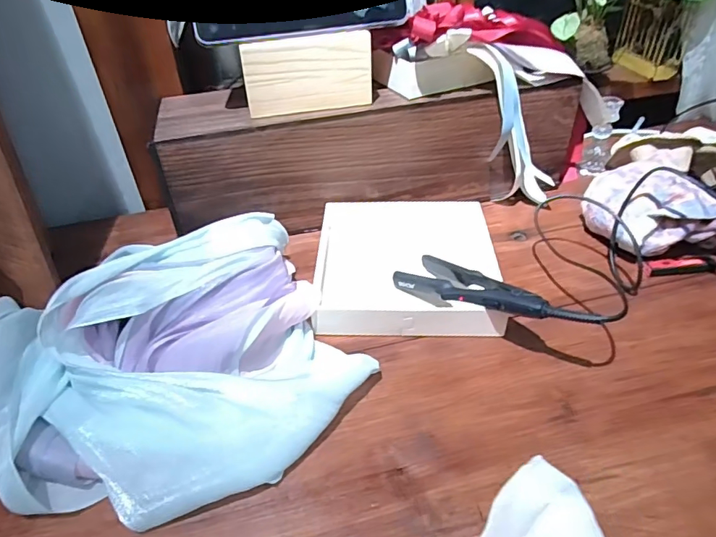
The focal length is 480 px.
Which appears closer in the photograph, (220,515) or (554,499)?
(554,499)

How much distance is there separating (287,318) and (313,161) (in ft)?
0.769

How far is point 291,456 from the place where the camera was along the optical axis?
15.59 inches

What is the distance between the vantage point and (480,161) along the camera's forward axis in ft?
2.247

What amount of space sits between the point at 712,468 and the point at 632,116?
2.419 feet

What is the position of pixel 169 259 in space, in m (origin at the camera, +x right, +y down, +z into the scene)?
(-0.197, -0.010, 0.489)

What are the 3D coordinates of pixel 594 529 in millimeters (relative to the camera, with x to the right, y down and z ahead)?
(81, 90, 168)

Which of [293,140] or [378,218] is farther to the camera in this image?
[378,218]

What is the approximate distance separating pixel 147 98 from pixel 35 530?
0.539 metres

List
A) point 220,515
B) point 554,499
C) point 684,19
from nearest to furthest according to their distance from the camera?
point 554,499 < point 220,515 < point 684,19

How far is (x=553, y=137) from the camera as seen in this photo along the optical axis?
68.8cm

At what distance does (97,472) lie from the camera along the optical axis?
372 millimetres

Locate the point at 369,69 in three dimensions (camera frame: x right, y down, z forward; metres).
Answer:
(0.013, -0.239, 0.572)

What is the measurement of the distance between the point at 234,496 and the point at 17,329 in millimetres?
269

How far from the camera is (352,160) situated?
0.624m

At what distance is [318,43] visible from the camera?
558 millimetres

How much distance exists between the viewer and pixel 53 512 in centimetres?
37.4

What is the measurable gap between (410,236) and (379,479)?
0.327 meters

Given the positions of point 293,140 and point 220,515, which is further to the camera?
point 293,140

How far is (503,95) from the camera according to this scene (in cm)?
61.0

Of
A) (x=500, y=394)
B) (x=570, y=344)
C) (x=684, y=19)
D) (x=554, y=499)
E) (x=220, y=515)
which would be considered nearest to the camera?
(x=554, y=499)

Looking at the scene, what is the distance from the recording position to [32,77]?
67.1cm

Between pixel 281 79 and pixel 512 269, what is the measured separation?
36.3 cm
